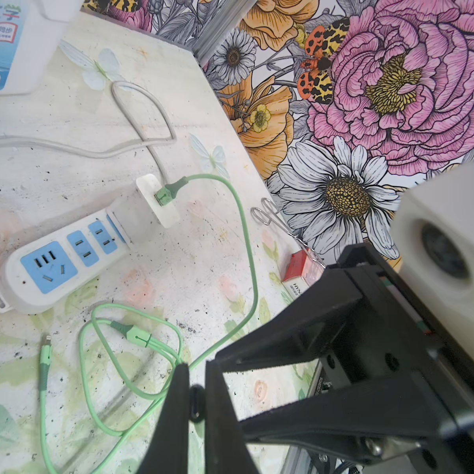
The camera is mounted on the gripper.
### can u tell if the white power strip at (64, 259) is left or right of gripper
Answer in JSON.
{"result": "left"}

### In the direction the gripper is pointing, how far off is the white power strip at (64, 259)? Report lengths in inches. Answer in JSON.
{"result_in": 5.6}

